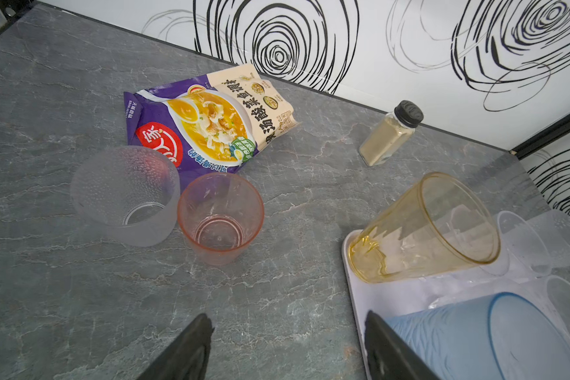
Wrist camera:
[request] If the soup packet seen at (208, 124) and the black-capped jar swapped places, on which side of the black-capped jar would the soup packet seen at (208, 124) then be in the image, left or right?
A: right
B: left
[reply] A: right
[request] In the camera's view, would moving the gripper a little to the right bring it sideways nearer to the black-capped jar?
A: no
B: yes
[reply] B: yes
